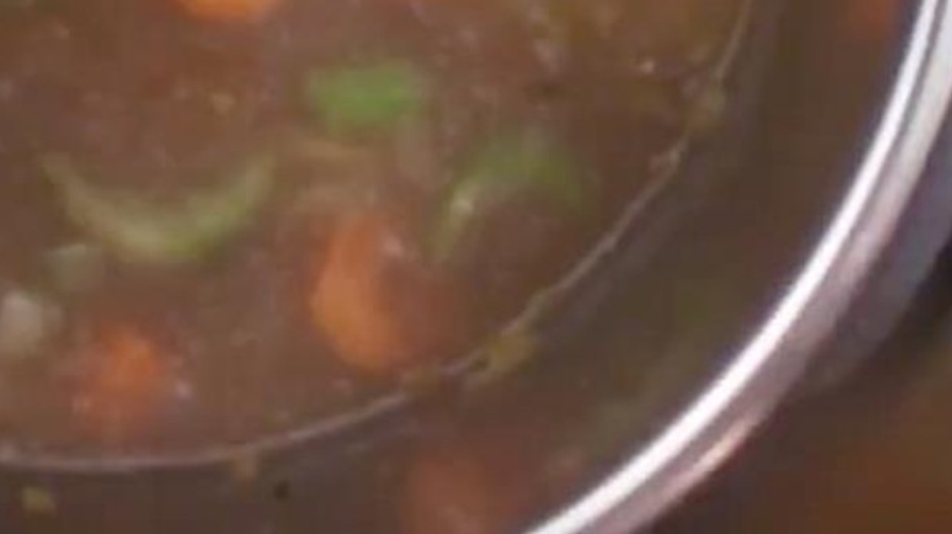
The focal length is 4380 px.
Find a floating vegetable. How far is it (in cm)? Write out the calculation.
Position in the image: (163, 217)
Opposite edges: (63, 212), (266, 208)
Size in pixels = sqrt((266 - 63)**2 + (212 - 208)**2) = 203 px
True size ~ 3.2 cm
Depth = focal length * true size / size in pixels = 4380 * 3.2 / 203 = 69.0 cm
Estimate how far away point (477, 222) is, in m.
0.697
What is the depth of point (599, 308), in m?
0.698
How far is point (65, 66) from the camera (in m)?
0.697
